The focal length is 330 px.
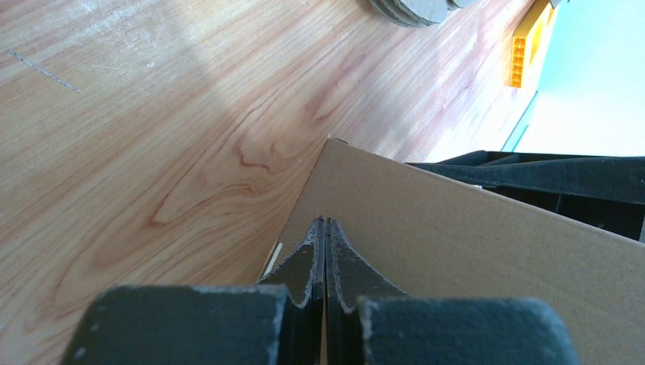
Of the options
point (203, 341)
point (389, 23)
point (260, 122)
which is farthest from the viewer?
point (389, 23)

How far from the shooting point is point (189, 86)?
4.17 inches

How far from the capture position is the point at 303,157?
164 mm

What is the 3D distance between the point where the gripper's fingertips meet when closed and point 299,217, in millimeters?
25

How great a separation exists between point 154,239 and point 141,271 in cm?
1.2

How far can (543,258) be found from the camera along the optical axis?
4.17 inches

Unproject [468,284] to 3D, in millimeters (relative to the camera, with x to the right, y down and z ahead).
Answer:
(48, 34, 113)

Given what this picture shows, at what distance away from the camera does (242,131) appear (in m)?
0.130

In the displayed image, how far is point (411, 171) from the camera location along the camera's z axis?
0.142 m

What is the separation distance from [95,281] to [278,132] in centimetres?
8.6

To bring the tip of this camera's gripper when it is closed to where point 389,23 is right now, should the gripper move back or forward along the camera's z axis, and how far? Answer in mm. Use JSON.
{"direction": "forward", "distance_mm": 30}

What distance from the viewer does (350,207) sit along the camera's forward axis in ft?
0.501

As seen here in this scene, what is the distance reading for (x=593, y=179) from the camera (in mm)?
156

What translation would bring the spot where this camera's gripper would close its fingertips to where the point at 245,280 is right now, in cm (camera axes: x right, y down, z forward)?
(-4.0, 3.1, 1.5)

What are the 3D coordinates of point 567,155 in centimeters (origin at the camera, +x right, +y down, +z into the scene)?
(12.9, -1.6, 17.6)

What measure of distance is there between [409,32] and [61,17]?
0.174m

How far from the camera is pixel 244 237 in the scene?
6.03 inches

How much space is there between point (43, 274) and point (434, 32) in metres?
0.241

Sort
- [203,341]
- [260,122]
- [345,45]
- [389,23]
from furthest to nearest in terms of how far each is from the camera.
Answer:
[389,23]
[345,45]
[260,122]
[203,341]

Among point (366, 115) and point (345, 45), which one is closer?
point (345, 45)

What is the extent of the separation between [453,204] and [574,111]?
73.5 cm

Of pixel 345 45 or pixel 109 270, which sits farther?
pixel 345 45

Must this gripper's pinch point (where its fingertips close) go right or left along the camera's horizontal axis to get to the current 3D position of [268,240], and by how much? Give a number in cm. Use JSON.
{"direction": "left", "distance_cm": 2.9}

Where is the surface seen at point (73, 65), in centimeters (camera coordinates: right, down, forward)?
(-6.4, -3.0, 8.1)

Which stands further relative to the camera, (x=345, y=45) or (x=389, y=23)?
(x=389, y=23)

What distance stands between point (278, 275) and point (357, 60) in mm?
126

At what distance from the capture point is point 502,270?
4.35 inches
